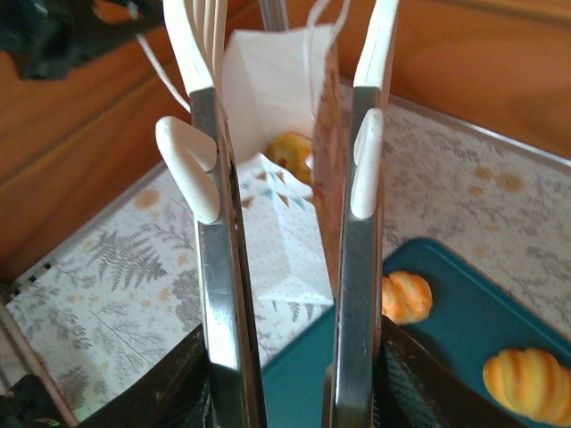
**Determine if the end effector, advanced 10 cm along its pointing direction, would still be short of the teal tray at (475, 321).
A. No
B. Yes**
B

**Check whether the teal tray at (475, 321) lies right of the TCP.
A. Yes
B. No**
A

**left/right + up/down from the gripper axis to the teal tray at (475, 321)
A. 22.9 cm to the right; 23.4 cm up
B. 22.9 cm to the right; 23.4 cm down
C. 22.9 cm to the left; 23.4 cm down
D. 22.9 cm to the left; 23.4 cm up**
B

